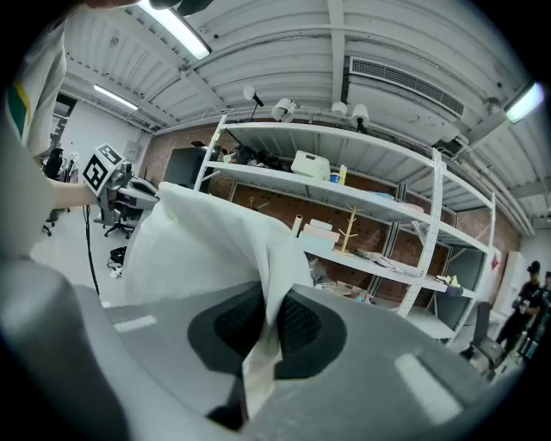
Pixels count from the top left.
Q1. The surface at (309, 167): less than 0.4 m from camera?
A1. No.

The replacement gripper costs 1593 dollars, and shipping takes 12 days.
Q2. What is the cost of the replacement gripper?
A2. The replacement gripper costs 1593 dollars.

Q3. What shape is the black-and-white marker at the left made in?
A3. The marker has a square shape.

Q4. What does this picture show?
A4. A gripper is holding a piece of pale cloth in a workshop-like room with a tall set of white shelves behind it.

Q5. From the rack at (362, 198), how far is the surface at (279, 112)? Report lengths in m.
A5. 1.04 m.

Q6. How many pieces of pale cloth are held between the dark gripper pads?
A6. One piece of pale cloth is held there.

